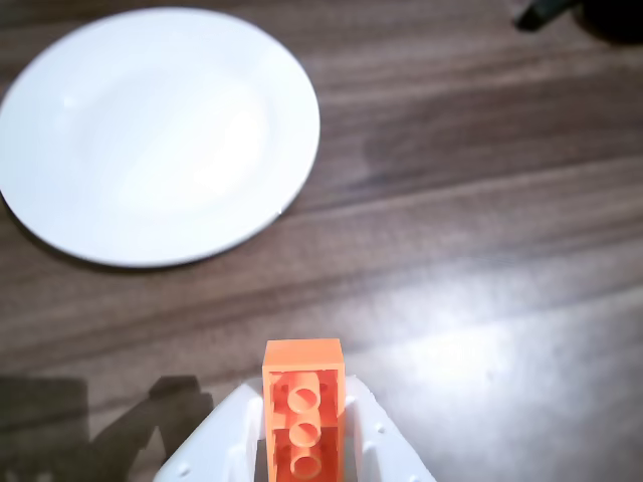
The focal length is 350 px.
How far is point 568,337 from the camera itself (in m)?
0.180

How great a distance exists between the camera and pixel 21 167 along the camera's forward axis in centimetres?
18.7

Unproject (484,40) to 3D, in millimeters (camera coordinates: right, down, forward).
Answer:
(146, -170, 266)

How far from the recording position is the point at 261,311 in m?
0.181

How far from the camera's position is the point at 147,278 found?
18.5 cm

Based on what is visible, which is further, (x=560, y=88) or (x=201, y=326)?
(x=560, y=88)

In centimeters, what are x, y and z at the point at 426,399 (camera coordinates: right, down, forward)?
(6.3, 6.4, 16.5)

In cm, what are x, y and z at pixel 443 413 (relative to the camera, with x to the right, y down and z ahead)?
(7.0, 7.0, 16.3)

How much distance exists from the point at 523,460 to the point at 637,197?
7.21 inches

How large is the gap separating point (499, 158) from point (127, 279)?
236mm

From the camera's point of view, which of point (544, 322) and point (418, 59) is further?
point (418, 59)

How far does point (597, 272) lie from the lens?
0.196 meters

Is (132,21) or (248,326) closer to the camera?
(248,326)

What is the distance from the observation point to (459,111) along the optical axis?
239 millimetres

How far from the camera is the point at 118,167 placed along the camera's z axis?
7.96 inches

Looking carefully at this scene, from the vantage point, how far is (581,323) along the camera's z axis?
0.184 metres

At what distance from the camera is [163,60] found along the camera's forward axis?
0.226 meters

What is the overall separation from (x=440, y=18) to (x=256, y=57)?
0.157 meters

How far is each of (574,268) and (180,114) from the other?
0.249 meters

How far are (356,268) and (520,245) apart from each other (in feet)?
0.318

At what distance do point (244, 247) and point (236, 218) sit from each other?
1.9cm
